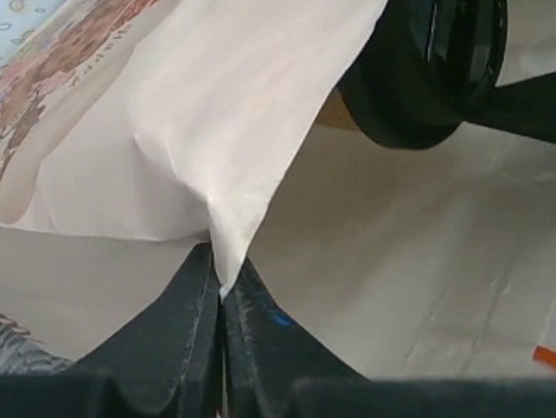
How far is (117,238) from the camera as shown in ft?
0.470

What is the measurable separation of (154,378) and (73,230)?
0.084 m

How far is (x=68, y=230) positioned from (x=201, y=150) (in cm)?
4.6

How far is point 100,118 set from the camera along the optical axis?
14.7cm

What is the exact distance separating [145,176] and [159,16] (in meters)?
0.050

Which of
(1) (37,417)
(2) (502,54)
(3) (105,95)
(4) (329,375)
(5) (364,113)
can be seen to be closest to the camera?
(1) (37,417)

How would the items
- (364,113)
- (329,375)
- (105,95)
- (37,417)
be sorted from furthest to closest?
(364,113) → (105,95) → (329,375) → (37,417)

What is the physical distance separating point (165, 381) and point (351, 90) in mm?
147

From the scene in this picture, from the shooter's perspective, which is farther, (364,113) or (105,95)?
(364,113)

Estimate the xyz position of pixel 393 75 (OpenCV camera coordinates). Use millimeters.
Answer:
(35, -40, 201)

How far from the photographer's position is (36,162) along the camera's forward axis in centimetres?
16.5

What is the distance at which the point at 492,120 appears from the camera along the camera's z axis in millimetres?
226

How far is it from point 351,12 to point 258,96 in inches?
1.09

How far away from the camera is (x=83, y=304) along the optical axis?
17.4 centimetres

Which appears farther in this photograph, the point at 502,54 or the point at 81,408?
the point at 502,54

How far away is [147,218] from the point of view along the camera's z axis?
0.441ft

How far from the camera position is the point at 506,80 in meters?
0.254

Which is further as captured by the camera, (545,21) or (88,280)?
(545,21)

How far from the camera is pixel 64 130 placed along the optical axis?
158 millimetres

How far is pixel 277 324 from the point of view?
0.098 metres

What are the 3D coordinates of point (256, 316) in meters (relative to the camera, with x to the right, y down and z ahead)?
(-0.003, 0.016, 0.100)

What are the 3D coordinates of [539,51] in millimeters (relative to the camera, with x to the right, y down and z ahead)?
(99, -60, 254)
